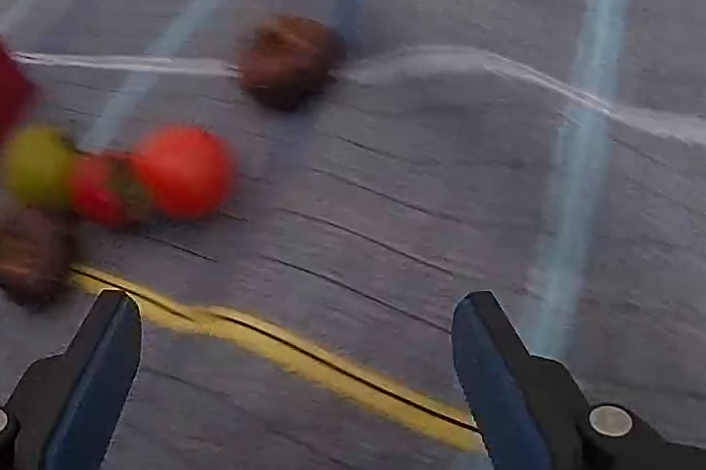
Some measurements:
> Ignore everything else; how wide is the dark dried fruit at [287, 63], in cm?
3.4 centimetres.
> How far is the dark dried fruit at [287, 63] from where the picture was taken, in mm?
215 millimetres.
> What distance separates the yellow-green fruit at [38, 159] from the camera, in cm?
21.5 centimetres.
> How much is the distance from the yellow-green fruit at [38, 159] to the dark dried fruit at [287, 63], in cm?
10.1 centimetres.
